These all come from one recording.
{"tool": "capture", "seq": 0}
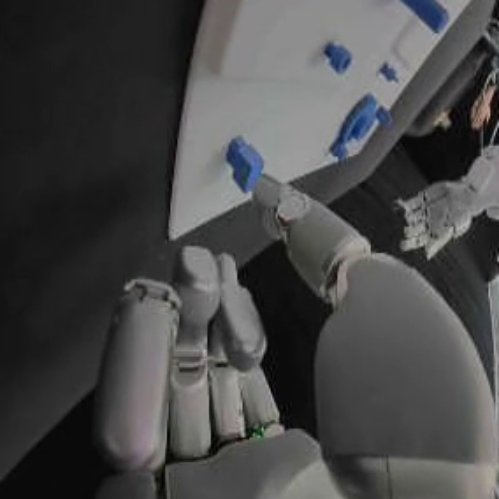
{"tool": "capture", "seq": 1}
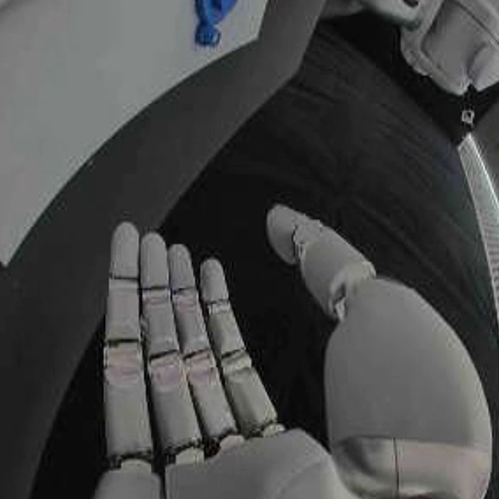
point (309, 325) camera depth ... 63.9 cm
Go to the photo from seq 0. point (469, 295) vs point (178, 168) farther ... Point (469, 295)
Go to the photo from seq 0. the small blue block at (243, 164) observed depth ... 14.7 cm
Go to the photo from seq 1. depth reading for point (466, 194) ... 152.0 cm
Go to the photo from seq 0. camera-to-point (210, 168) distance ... 15.9 cm
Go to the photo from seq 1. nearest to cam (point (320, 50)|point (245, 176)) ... Point (245, 176)
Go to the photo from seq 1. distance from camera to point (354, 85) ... 153.5 cm
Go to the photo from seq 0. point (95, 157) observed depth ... 9.7 cm
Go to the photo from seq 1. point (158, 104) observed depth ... 22.1 cm
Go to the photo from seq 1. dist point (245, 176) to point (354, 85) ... 128.8 cm
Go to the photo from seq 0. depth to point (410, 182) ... 180.9 cm
